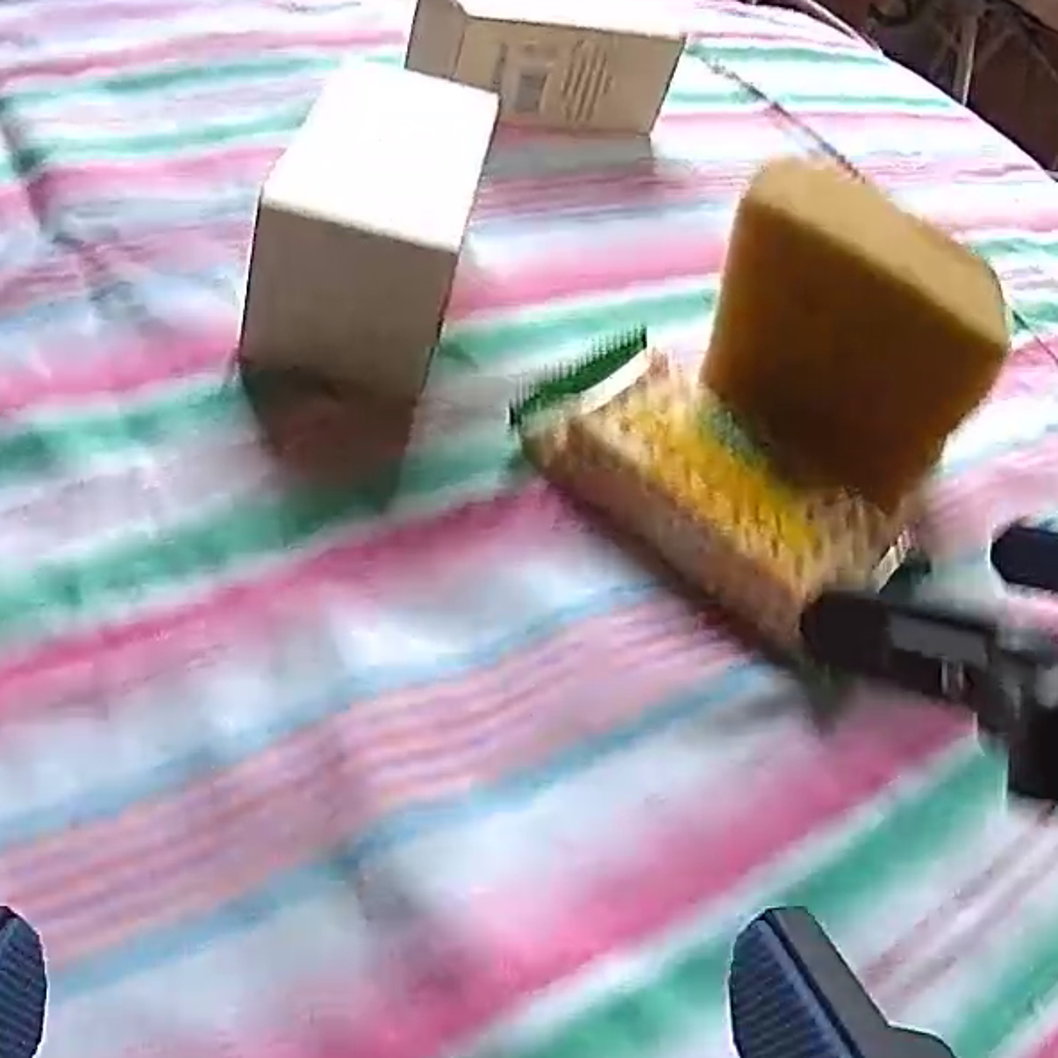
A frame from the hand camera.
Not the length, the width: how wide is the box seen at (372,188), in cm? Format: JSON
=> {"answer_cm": 5.0}
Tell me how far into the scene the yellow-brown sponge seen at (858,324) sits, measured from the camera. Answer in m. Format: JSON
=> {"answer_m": 0.262}
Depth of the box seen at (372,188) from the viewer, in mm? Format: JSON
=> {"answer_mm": 263}
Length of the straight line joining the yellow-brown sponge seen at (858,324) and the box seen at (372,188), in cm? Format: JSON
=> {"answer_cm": 13.1}
